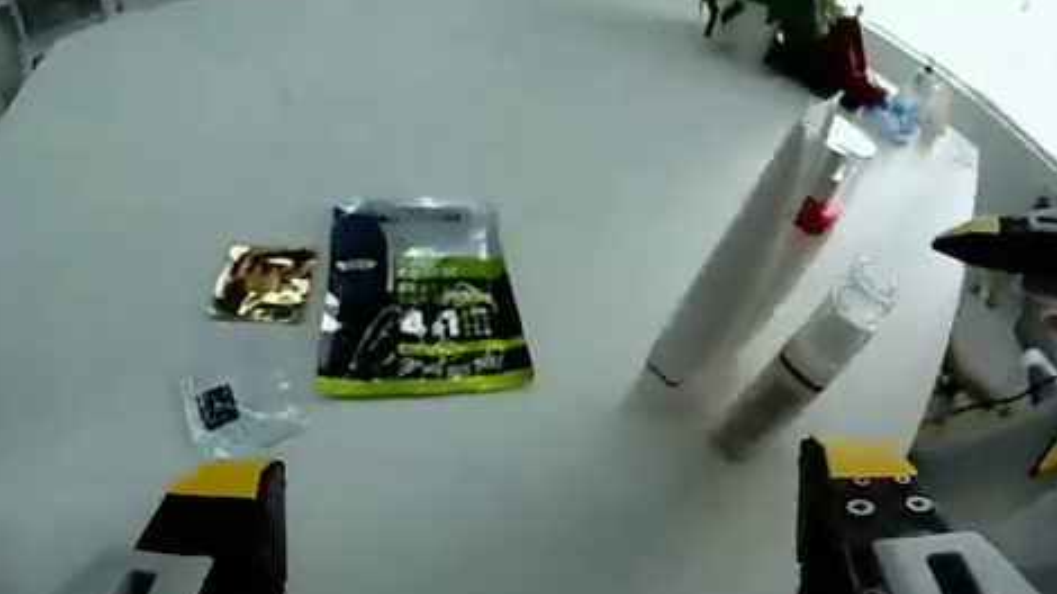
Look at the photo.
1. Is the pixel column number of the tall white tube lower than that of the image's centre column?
No.
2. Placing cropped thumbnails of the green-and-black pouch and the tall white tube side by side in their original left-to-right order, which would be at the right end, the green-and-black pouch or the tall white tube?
The tall white tube.
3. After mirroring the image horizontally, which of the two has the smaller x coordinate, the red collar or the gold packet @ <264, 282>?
The red collar.
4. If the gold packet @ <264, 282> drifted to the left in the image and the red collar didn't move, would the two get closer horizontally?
No.
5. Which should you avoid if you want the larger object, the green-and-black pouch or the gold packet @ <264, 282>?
The gold packet.
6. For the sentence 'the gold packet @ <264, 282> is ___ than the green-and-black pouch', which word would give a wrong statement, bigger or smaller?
Bigger.
